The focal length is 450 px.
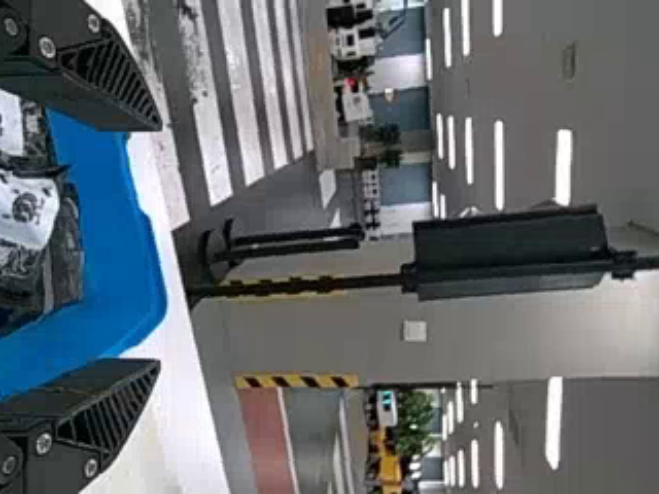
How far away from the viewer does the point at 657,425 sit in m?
2.91

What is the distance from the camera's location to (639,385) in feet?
10.20

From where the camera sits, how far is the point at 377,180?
1176.7cm

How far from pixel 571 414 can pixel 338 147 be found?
499.6cm

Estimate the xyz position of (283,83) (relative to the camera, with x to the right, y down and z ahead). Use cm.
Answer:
(-51.8, -182.6, 493.4)

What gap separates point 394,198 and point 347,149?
4.67 meters

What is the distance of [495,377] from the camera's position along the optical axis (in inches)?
104.90

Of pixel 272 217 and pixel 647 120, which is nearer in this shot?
pixel 647 120

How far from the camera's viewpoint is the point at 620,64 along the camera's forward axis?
10.254ft

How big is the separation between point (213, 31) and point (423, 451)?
9735mm

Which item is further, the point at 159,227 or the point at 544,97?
the point at 544,97

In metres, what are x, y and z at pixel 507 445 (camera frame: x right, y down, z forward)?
(2.542, 2.846, 6.407)

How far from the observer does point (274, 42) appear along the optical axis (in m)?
4.61

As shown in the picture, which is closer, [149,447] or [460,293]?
[149,447]

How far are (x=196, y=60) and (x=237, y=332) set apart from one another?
1684mm

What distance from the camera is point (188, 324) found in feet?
2.36

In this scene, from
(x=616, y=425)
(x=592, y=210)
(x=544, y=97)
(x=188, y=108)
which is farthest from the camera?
(x=544, y=97)

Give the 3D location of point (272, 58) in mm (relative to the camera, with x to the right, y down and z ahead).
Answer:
(-579, -1922, 4502)

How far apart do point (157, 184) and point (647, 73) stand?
3291 mm

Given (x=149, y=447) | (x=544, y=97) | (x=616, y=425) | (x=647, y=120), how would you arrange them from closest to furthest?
(x=149, y=447), (x=647, y=120), (x=616, y=425), (x=544, y=97)

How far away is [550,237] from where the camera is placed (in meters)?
1.72

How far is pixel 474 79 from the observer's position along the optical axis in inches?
308.46

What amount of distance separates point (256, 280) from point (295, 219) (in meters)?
2.40
